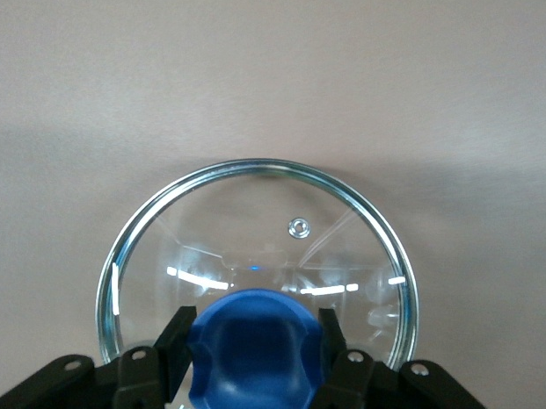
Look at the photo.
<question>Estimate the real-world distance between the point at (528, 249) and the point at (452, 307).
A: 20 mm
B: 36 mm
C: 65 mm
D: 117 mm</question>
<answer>C</answer>
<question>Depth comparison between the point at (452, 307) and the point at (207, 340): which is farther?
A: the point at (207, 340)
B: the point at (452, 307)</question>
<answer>B</answer>
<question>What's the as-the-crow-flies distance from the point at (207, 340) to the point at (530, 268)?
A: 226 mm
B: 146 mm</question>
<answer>A</answer>
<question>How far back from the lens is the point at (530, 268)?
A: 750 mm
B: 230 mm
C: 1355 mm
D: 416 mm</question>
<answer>B</answer>
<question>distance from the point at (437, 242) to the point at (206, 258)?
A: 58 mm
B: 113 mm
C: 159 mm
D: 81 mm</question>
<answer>C</answer>
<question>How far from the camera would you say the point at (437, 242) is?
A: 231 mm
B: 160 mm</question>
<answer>A</answer>
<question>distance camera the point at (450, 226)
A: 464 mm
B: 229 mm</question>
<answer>B</answer>
